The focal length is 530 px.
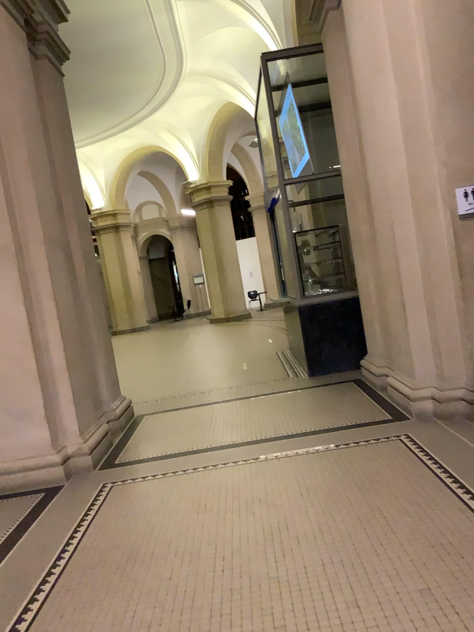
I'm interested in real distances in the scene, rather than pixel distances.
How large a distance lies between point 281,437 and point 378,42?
3380 mm

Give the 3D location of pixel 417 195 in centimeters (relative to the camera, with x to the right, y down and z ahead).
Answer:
(149, -93, 431)

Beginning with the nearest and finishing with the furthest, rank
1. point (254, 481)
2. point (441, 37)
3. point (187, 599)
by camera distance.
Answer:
point (187, 599) < point (254, 481) < point (441, 37)

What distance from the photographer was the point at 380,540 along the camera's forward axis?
2.62 meters

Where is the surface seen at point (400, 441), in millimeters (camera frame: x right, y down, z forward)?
(1215, 983, 3896)

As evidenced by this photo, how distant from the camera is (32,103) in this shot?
4.73m

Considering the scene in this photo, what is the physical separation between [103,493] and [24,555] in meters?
0.82

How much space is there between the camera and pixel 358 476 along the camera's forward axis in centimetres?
342

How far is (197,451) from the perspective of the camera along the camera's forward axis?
4418mm

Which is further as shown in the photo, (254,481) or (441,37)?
(441,37)

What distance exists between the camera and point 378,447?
3885mm

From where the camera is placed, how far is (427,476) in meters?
3.26

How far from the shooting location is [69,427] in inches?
177

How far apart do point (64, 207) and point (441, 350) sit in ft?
11.9

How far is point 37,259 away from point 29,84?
167 centimetres

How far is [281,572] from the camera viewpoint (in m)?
2.48

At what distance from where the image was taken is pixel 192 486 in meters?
3.71

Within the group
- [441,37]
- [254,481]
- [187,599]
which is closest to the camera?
[187,599]

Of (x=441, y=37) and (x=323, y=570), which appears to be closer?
(x=323, y=570)

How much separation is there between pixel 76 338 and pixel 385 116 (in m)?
3.32

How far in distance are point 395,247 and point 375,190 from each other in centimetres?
56

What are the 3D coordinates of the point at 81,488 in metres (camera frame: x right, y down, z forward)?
(-1.17, 1.36, 4.00)
